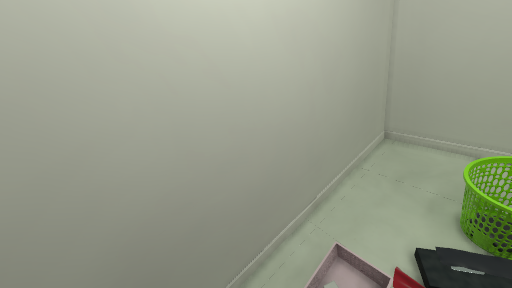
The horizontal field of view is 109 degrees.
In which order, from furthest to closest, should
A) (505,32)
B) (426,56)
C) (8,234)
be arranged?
(426,56)
(505,32)
(8,234)

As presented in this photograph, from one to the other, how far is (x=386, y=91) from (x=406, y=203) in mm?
1098

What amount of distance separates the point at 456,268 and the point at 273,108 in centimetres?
128.8

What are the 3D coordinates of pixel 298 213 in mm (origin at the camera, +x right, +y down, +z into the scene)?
(344, 562, 1486)

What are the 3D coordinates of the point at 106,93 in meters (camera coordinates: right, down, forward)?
(-0.487, -0.165, 0.599)

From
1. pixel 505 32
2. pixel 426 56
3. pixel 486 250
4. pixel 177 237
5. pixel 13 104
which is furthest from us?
pixel 426 56

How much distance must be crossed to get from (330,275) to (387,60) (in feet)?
6.062

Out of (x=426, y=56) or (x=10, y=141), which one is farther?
(x=426, y=56)

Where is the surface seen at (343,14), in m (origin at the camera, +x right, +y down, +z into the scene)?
(0.560, -0.828, 1.175)

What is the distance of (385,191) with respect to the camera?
1.554 m

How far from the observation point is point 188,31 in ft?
2.263

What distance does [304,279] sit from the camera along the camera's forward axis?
1191 mm

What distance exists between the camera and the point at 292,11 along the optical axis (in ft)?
3.084

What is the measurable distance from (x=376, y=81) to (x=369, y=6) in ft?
2.038

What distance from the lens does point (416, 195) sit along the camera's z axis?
145.0cm

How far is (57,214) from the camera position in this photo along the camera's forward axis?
0.606 metres

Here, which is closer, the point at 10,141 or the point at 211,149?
the point at 10,141

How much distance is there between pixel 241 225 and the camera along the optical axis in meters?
1.133

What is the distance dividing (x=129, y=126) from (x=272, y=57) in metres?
0.718

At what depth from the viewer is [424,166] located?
1653mm

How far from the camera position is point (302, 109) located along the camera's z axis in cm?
118.3

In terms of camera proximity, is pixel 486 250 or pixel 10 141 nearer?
pixel 10 141

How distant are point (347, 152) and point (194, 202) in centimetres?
142.5
